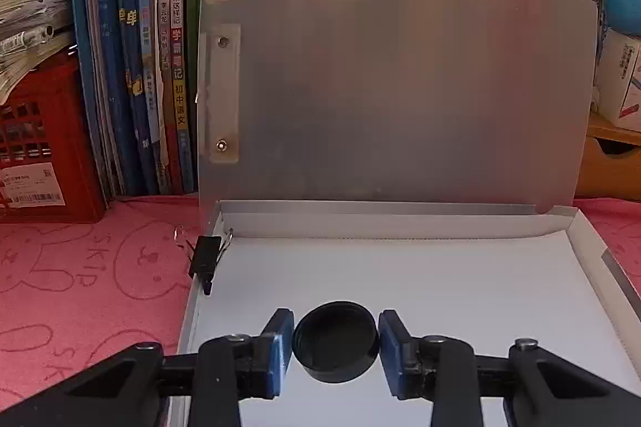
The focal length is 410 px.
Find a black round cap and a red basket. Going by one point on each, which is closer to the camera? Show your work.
Black round cap: at (335, 343), depth ≈ 14.7 cm
Red basket: at (16, 161), depth ≈ 26.2 cm
Depths: 14.7 < 26.2
Answer: black round cap
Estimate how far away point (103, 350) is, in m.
0.21
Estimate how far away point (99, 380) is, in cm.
7.7
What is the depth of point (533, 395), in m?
0.07
